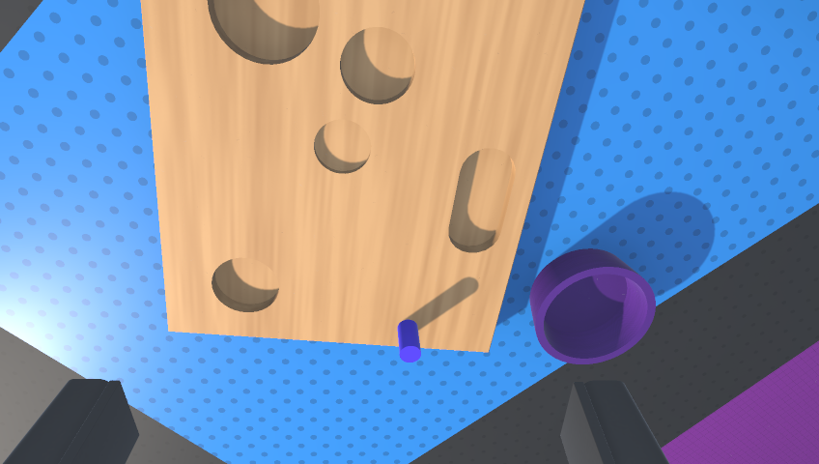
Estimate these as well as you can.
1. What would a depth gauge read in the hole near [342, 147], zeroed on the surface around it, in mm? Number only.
3
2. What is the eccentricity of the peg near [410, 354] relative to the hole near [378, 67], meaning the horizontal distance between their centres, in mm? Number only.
136
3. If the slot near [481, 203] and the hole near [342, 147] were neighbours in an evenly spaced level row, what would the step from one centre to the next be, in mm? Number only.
70
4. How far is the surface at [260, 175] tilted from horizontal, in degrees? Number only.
0
